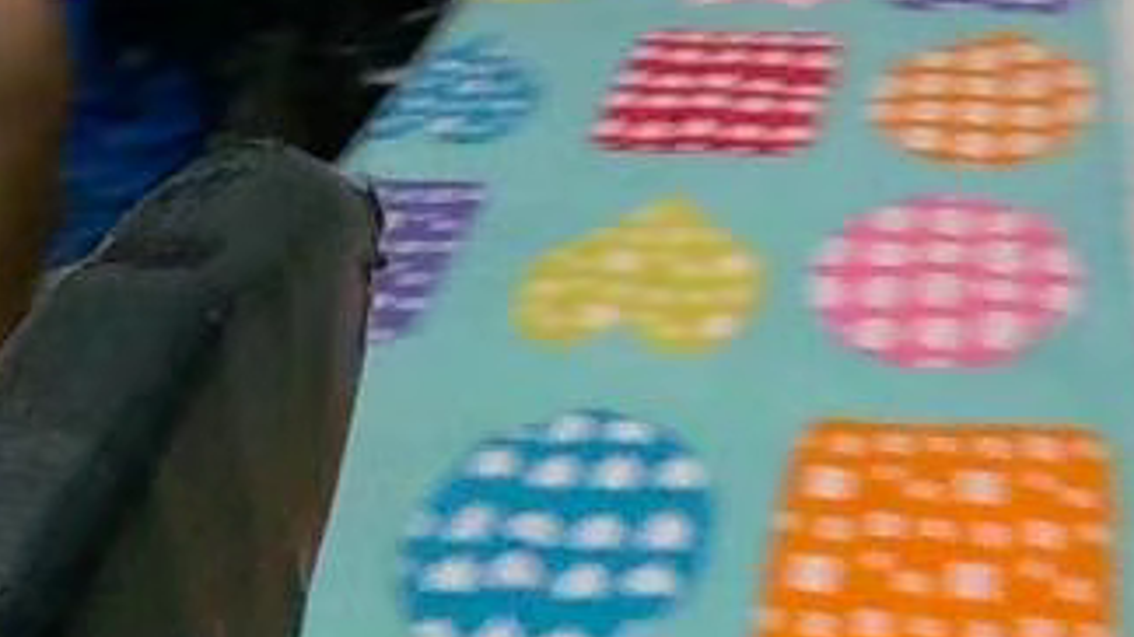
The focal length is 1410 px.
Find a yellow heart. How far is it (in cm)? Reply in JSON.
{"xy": [666, 274], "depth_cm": 71.5}
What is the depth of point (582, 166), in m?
0.800
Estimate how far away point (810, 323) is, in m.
0.672
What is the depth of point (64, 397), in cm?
6.4
